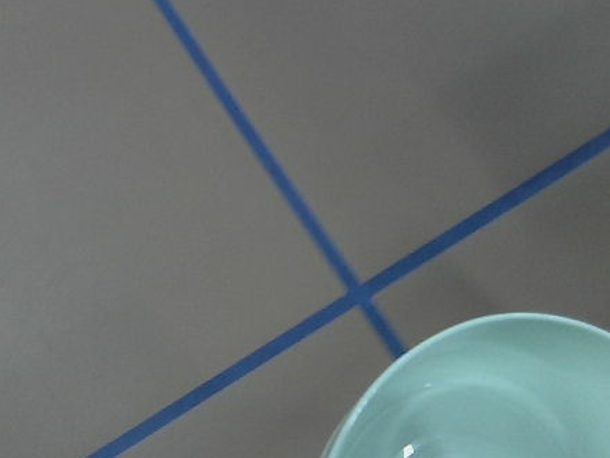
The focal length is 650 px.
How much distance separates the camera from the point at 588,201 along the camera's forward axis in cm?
40.1

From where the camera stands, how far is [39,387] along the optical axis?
0.437m

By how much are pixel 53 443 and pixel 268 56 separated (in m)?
0.303

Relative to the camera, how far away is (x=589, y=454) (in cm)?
22.0

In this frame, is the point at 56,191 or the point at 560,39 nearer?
the point at 560,39

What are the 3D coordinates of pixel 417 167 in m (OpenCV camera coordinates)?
(0.072, -0.040, 0.422)

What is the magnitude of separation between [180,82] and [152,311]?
0.540ft

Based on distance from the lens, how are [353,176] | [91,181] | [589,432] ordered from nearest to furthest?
1. [589,432]
2. [353,176]
3. [91,181]

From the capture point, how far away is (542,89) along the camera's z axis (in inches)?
16.45

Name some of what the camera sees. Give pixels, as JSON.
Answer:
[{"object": "pale mint-green bowl", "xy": [515, 441]}]

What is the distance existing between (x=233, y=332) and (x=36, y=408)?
0.482 feet

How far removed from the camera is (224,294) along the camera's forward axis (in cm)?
42.8

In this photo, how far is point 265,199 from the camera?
43.5 cm

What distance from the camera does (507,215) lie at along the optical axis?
16.04 inches

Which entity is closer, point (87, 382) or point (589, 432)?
point (589, 432)

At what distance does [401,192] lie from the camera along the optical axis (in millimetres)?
421

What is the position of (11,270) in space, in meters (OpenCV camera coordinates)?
(-0.211, 0.030, 0.457)

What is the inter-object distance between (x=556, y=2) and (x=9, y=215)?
0.407 metres
